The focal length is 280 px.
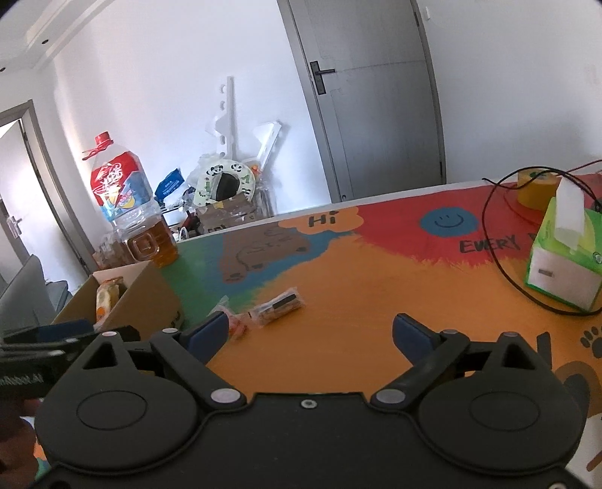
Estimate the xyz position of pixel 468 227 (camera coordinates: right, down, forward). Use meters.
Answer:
(0.243, -0.031, 0.379)

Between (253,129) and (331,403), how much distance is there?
77.66 inches

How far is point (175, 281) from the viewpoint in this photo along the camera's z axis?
0.47 m

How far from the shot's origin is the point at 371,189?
6.582 feet

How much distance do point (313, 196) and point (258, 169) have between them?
485 mm

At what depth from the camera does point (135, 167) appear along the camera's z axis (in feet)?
1.42

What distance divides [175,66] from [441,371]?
2.21 meters

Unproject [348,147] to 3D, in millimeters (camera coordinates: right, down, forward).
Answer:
(276, -694, 1841)

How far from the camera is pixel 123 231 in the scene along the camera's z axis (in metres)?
0.46

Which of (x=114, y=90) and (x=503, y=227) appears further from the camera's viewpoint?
(x=114, y=90)

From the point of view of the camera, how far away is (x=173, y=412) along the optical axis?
0.05 m

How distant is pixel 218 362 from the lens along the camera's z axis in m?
0.29

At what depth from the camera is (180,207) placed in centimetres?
174.7

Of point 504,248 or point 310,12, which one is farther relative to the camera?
point 310,12

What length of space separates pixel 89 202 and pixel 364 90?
269.6cm

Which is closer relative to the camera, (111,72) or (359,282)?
(359,282)

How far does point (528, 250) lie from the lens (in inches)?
11.66
